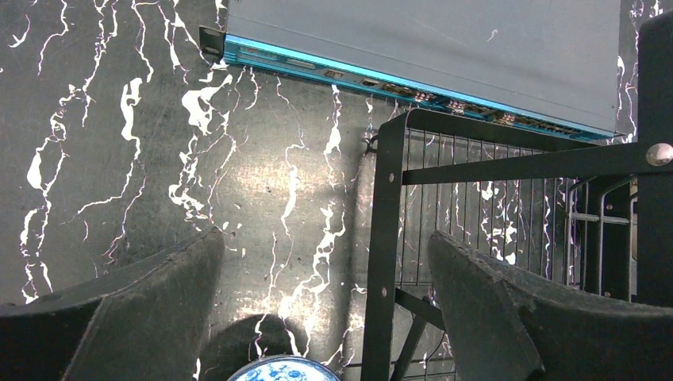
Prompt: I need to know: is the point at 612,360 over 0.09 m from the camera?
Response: Nope

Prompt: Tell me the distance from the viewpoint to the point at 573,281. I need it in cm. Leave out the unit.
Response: 42.2

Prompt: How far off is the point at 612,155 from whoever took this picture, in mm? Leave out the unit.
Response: 129

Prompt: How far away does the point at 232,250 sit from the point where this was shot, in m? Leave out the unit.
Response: 0.300

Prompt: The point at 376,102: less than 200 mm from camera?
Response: Nope

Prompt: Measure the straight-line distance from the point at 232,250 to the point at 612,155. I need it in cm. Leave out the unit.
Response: 26.6

